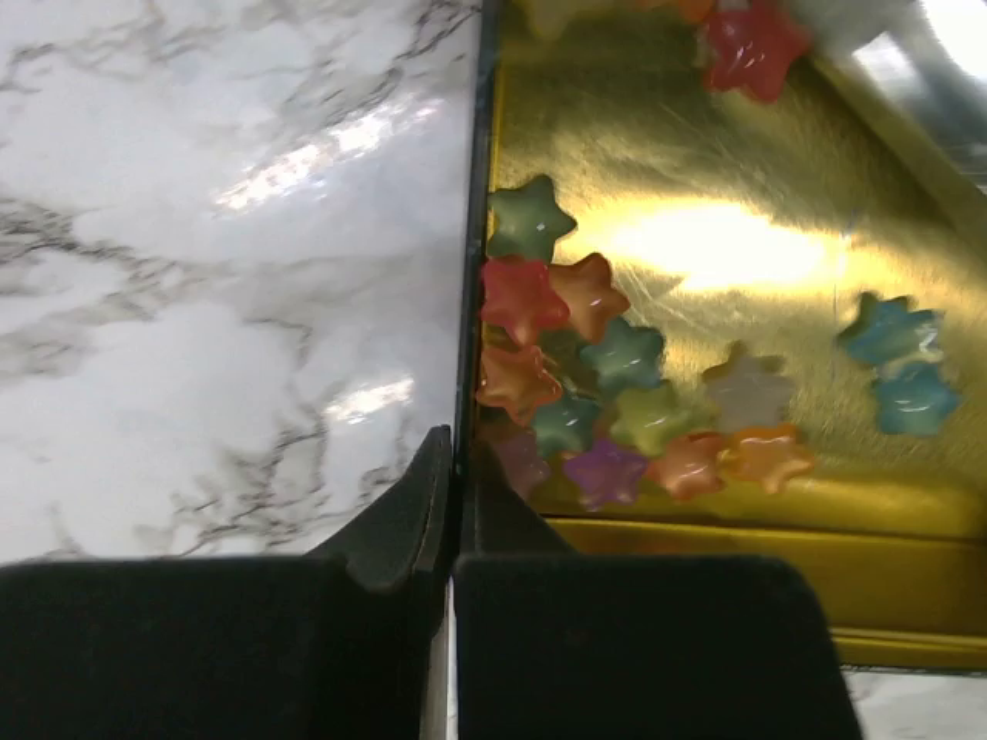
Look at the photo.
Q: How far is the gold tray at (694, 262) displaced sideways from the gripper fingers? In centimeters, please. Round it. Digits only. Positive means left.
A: -5
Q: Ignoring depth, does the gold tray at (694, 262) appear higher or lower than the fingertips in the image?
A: higher
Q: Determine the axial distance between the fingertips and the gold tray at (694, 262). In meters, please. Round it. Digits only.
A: 0.03
